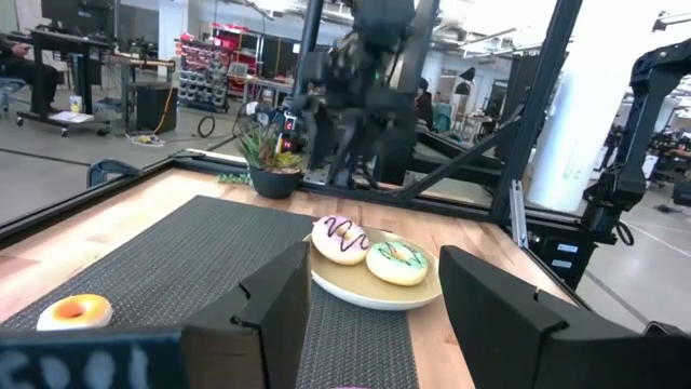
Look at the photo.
What is the two-direction offset between the gripper axis and the donut at (82, 311)? Report lengths in cm. Answer: 22.1 centimeters left; 12.2 centimeters down
